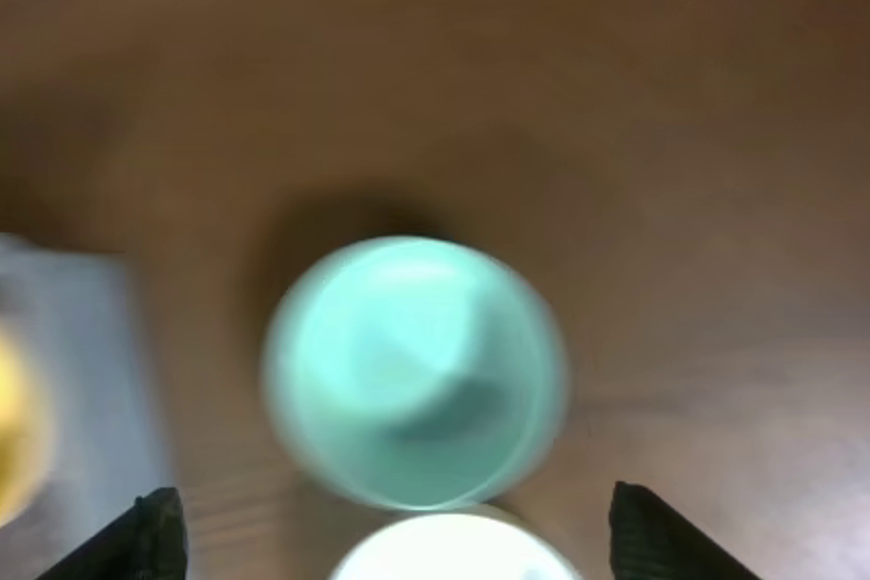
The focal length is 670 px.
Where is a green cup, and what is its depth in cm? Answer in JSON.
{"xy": [414, 346], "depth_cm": 33.6}
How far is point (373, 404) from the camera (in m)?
0.340
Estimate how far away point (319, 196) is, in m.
0.340
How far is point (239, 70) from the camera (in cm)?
34.2
